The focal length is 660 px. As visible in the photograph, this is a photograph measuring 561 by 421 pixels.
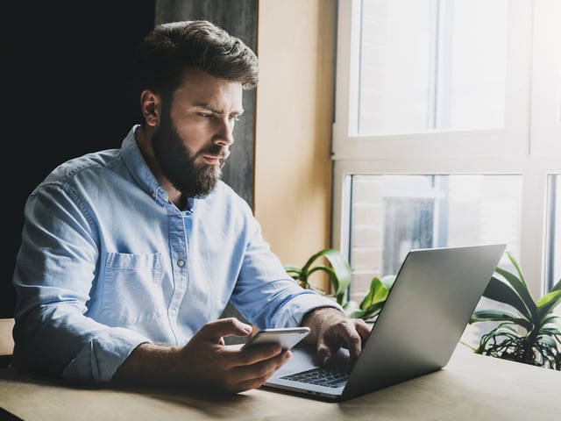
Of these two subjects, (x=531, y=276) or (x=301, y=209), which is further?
(x=301, y=209)

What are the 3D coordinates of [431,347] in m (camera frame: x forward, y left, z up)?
(1.28, -0.29, -0.27)

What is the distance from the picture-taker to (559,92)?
2025 mm

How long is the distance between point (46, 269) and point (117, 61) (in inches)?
49.7

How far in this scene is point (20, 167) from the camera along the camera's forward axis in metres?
2.20

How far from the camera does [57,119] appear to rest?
88.7 inches

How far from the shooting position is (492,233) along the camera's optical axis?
2.28m

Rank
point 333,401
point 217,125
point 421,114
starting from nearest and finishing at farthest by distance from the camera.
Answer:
point 333,401, point 217,125, point 421,114

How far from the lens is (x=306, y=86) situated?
2.73 metres

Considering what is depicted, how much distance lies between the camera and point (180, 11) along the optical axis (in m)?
2.37

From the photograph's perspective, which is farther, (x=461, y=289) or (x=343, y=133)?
(x=343, y=133)

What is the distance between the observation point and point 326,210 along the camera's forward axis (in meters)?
2.82

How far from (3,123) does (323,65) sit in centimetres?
130

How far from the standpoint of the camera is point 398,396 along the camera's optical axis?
1.16 metres

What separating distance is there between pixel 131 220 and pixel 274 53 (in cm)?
130

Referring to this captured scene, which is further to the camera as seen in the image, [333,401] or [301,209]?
[301,209]

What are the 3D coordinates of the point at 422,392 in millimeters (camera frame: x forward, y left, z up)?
(1190, -258, -329)

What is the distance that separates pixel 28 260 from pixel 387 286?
4.39 ft

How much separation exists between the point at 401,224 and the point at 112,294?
55.9 inches

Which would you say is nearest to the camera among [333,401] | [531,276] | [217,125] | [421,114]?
[333,401]

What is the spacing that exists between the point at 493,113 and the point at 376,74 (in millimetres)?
620

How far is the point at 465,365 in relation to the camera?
4.65 feet

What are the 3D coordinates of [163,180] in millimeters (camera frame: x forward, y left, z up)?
(1690, 301, 78)
